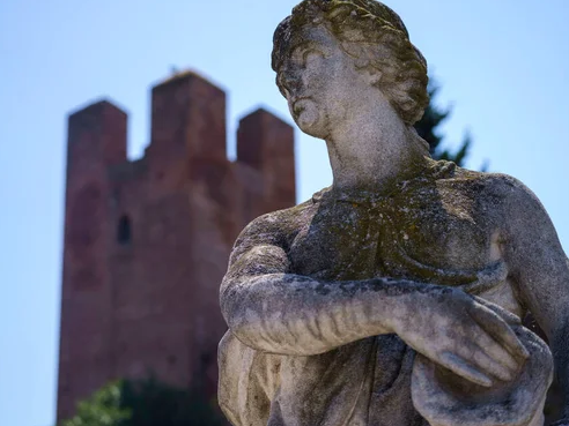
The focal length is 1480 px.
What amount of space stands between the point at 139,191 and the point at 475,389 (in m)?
34.4

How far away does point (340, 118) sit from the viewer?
14.0 feet

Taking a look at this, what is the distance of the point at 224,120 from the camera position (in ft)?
125

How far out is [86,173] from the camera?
38.5 metres

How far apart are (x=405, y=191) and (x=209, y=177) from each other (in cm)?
3314

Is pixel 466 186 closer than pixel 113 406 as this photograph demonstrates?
Yes

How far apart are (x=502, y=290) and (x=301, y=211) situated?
673 mm

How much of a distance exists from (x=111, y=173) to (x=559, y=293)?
1360 inches

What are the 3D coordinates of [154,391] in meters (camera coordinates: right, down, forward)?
(-2.87, 3.95, 32.66)

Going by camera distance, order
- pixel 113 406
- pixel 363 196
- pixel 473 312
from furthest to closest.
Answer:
pixel 113 406
pixel 363 196
pixel 473 312

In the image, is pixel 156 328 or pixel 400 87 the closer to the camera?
pixel 400 87

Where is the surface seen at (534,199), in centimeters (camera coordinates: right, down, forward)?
(70, -4, 414)

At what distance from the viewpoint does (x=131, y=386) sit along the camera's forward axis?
3345 cm

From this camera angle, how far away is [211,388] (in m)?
34.9

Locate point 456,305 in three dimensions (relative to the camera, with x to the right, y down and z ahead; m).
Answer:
(0.41, 0.22, 3.56)

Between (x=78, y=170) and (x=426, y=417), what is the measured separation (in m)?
35.7

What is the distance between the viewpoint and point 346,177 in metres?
4.31

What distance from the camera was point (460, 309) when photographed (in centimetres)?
355

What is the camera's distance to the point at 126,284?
37.2 metres

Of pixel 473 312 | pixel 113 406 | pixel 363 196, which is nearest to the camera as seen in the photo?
pixel 473 312

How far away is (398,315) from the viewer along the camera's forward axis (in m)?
3.60

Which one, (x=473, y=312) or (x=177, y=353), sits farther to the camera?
(x=177, y=353)

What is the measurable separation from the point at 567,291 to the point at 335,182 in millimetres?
761
